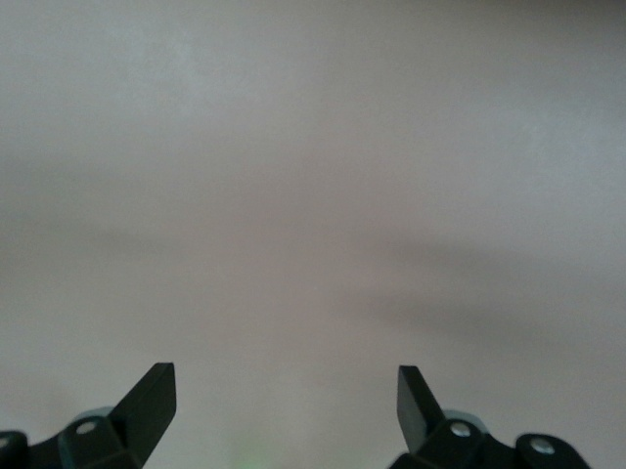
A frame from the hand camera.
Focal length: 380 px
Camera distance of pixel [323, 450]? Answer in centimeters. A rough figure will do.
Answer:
64
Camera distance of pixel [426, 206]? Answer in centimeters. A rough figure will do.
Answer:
54
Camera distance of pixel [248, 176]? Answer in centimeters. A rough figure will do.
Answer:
54
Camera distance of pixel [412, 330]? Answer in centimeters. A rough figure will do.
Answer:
58
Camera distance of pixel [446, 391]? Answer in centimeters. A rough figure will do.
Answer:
60
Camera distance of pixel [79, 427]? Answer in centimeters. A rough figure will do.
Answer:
11
